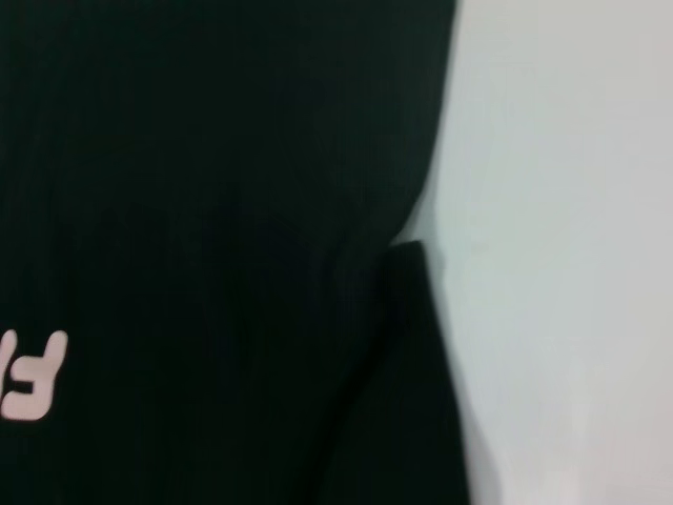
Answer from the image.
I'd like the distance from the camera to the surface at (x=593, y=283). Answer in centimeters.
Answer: 24.9 centimeters
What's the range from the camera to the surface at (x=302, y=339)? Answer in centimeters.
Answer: 28.5 centimeters
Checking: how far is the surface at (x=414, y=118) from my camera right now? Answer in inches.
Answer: 12.2 inches
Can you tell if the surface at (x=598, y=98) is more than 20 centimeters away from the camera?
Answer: yes
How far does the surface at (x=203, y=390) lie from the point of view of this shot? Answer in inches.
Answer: 11.6 inches
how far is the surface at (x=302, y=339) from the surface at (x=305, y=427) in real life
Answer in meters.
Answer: 0.039 meters
